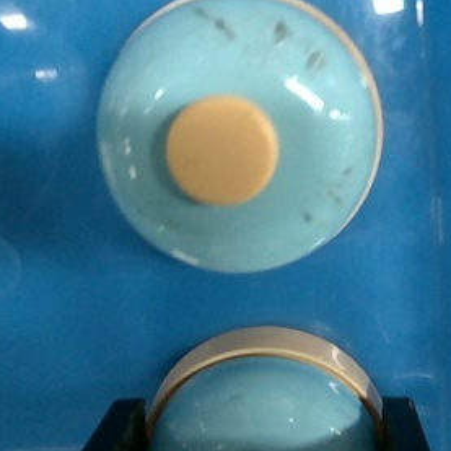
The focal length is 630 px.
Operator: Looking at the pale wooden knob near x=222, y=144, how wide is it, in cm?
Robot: around 1.9 cm
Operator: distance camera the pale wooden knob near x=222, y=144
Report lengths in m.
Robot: around 0.110 m
